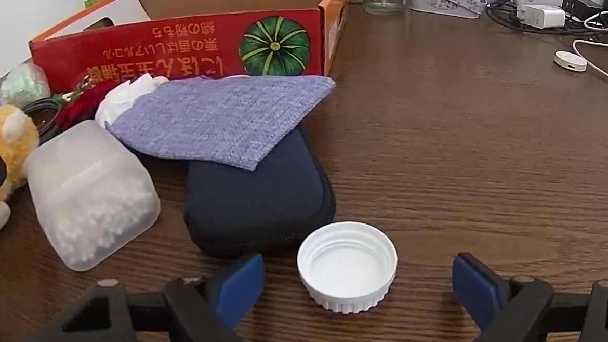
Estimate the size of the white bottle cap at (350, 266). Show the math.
True span ≈ 4.2 cm
Edges: (324, 226), (375, 306)
Span in the image = √((375 − 324)² + (306 − 226)²) = 95 px
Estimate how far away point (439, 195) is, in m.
0.215
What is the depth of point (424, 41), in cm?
43.2
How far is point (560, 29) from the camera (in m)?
0.518
